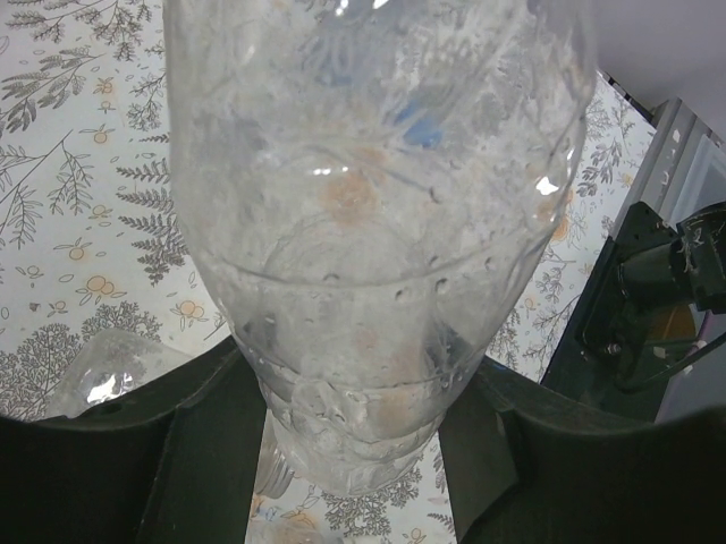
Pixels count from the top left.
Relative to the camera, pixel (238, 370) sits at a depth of 10.6cm.
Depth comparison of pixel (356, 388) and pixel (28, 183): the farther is pixel (28, 183).
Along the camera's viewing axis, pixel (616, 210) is 48.7cm out.
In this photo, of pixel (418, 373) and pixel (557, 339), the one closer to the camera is pixel (418, 373).
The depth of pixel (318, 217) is 6.4cm.
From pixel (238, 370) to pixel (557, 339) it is 37.8cm.
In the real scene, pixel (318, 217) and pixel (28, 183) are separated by 31.8cm, point to point.
